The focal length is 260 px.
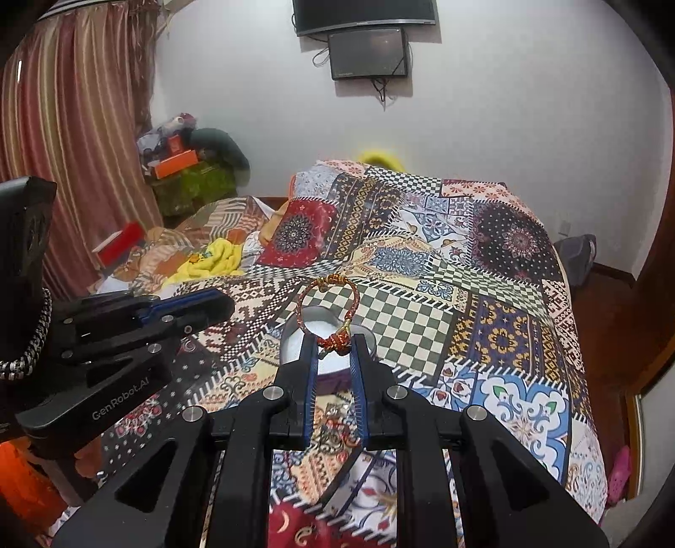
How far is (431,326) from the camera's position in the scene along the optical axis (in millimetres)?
293

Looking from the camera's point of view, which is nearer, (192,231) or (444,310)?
(444,310)

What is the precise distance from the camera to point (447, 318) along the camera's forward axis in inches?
11.68

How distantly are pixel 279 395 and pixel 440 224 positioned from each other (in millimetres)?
619

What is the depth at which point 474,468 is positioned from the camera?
0.05 meters

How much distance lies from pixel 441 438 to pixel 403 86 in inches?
57.59

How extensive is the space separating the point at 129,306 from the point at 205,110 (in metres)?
1.98

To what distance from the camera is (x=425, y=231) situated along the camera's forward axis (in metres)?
0.58

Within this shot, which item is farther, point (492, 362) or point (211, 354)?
point (211, 354)

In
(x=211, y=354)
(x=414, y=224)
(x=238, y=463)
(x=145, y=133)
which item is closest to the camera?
(x=238, y=463)

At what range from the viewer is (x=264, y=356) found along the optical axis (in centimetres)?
29.4

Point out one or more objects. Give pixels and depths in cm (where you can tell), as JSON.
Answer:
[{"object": "curtain", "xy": [76, 148]}, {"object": "box", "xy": [291, 337], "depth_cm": 27.4}]

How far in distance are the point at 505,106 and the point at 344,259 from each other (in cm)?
123.6

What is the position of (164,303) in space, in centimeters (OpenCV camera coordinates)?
(-10.1, 1.5, 13.8)

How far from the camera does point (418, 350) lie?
275mm

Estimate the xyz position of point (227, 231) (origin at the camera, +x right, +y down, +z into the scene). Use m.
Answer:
(-0.413, -0.194, 0.989)

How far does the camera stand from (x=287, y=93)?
4.097ft

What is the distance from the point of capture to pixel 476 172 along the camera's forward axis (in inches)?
46.12
